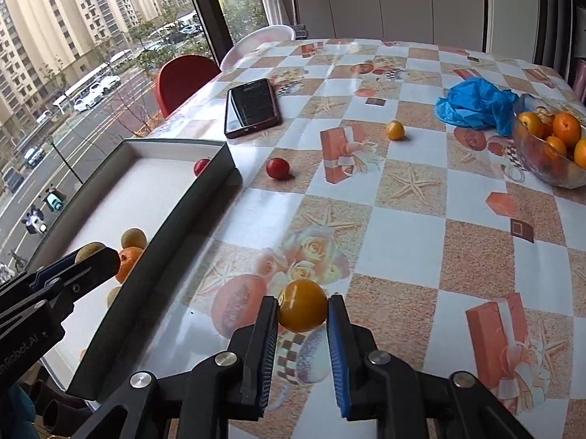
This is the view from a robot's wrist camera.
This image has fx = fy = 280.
At a constant speed, which of the small yellow fruit at column 395, row 130 or the small yellow-orange fruit at column 303, row 305 would the camera reach sooner if heading straight for it?
A) the small yellow-orange fruit B) the small yellow fruit
=> A
If you listed the objects in the order a Hebrew reader scans a line, which comes last, the crumpled blue glove at column 475, row 104 or the red tomato at column 278, row 169?
A) the crumpled blue glove B) the red tomato
=> B
Pulled directly away from the camera, would the small yellow-orange fruit at column 303, row 305 lead the way ahead of the small yellow fruit at column 395, row 130?
A) no B) yes
=> A
